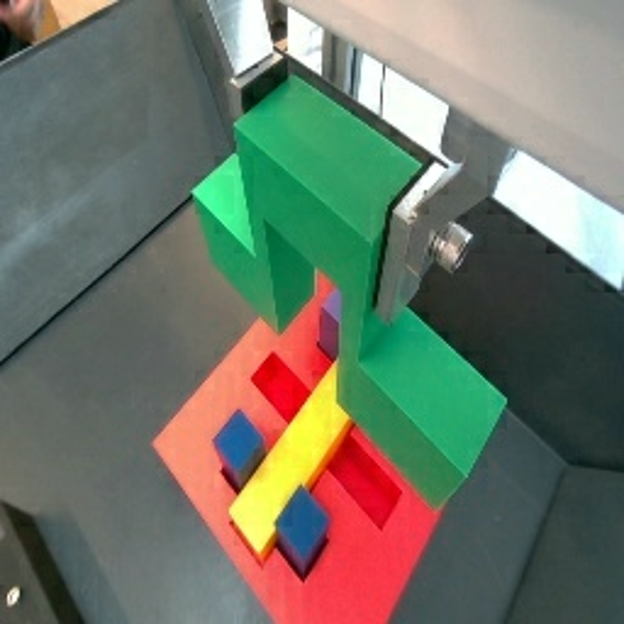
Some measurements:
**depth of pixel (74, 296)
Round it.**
49 centimetres.

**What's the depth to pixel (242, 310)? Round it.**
49 centimetres.

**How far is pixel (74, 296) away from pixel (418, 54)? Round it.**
52 centimetres.

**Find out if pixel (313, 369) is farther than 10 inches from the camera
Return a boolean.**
True

